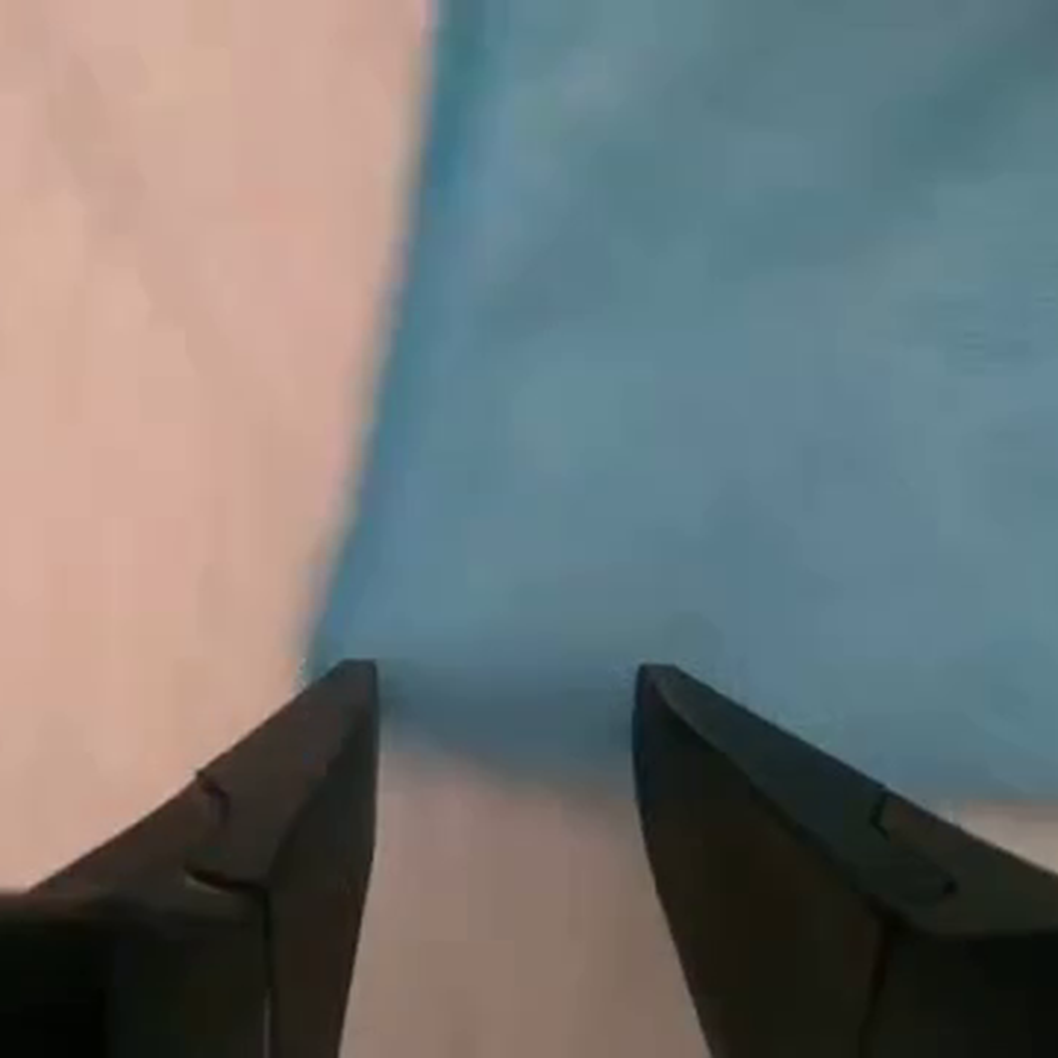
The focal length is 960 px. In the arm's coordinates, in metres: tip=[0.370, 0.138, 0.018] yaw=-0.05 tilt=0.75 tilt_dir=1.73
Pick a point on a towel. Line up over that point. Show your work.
Towel: at (833, 383)
Spot straight below the gripper: (531, 734)
Error right in the picture ≈ 0.047 m
Error up in the picture ≈ 0.050 m
Picture right, in the arm's axes = (cos(yaw), sin(yaw)) = (cos(-0.05), sin(-0.05)) = (0.999, -0.050)
Picture up, in the arm's axes = (-sin(yaw), cos(yaw)) = (0.050, 0.999)
Move = error right × picture right + error up × picture up = 0.047 × (0.999, -0.050) + 0.050 × (0.050, 0.999) = (0.049, 0.048) m
Goal = tip + move = (0.370, 0.138) + (0.049, 0.048) = (0.419, 0.186) m
Distance to move = √(0.049² + 0.048²) = 0.069 m
Lined up before moving (within 0.02 m)? 0.069 ≥ 0.02, so no
